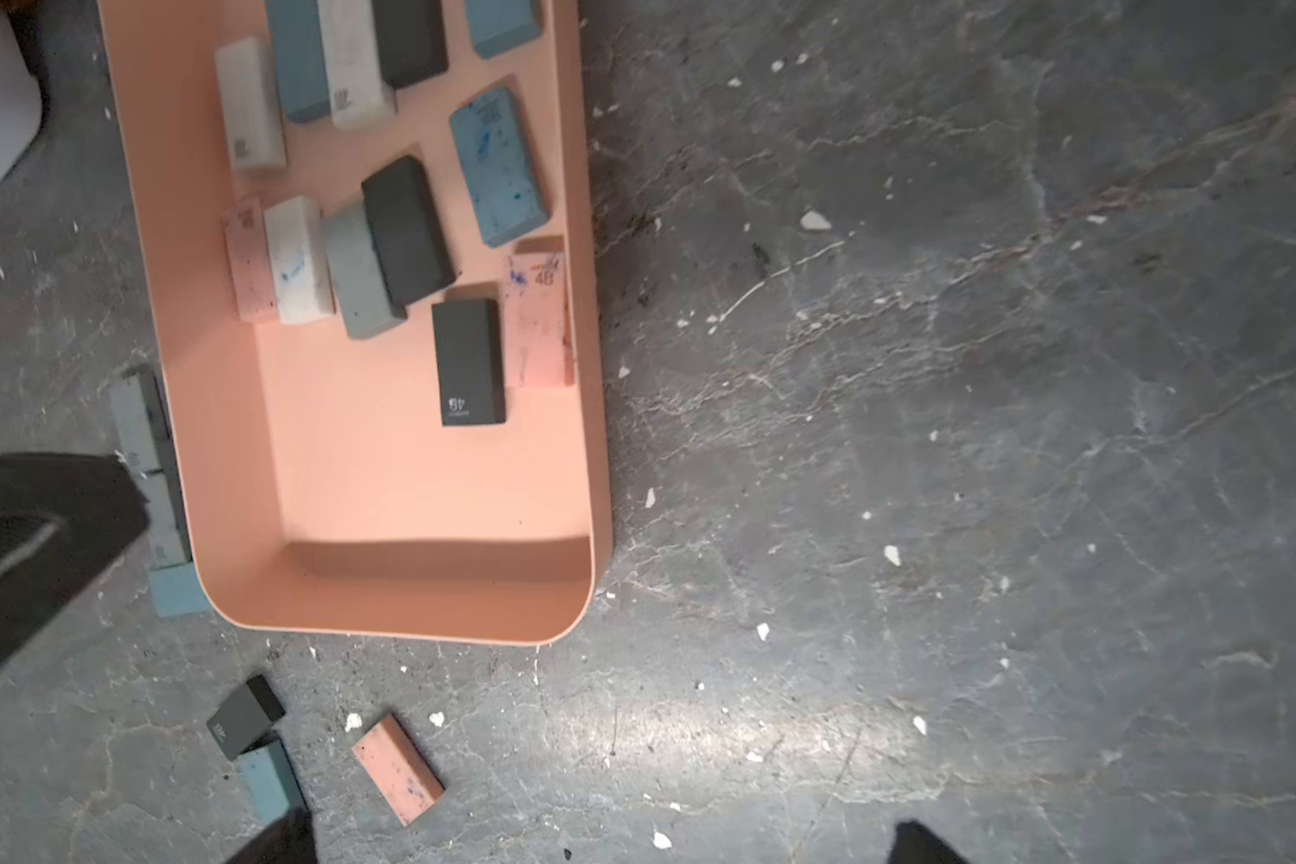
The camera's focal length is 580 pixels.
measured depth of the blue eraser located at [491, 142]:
21.1 cm
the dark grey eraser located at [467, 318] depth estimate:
22.4 cm
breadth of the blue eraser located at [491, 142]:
2.6 cm
